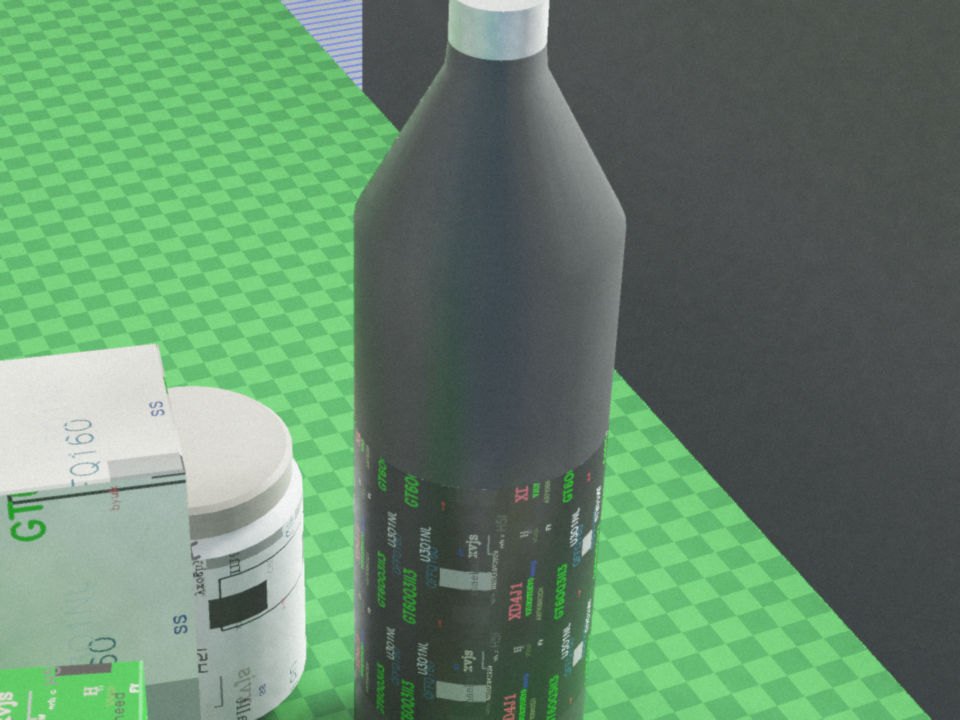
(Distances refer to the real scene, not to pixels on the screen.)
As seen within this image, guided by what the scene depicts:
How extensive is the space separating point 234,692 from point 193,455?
0.095m

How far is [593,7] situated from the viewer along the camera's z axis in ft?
4.226

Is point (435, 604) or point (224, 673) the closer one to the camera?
point (435, 604)

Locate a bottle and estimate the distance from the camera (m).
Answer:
[482, 388], 0.634 m

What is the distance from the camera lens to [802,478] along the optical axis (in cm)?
117.7

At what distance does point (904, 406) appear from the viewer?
106.3 cm

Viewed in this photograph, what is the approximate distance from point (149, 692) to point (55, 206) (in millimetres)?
525

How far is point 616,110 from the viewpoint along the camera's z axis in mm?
1290

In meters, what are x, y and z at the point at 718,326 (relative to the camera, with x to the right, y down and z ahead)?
(0.146, -0.020, 1.229)

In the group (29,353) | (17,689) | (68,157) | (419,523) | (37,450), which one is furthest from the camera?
(68,157)

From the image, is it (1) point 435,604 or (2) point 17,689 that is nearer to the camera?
(2) point 17,689

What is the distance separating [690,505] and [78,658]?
0.362 meters

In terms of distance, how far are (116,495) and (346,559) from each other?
0.947 ft

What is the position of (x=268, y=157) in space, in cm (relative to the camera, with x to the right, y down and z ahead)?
(-12.2, -11.6, 115.6)

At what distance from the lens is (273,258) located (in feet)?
3.496

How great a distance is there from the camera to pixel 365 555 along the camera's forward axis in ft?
2.306

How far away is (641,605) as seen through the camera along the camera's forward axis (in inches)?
33.32

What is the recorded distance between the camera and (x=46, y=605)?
600 mm
